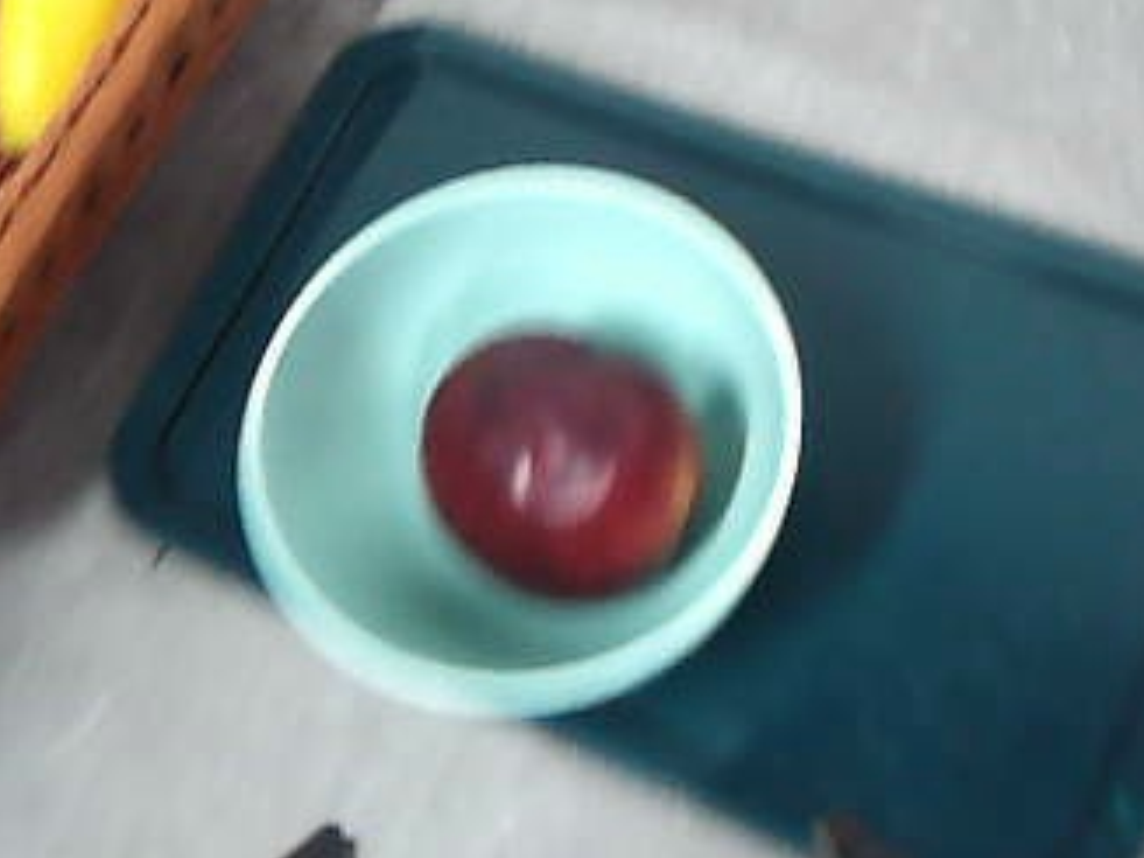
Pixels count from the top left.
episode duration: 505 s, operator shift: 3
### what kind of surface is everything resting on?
things are resting on a light grey surface.

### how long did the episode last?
the episode lasted 505 s.

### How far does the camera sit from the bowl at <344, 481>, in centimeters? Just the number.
36.3

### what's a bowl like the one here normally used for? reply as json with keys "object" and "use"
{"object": "bowl", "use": "holding or serving food"}

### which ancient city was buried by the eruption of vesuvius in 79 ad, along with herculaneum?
pompeii was buried in that eruption.

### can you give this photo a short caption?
a round red fruit sits in a pale turquoise bowl on a dark teal tray.

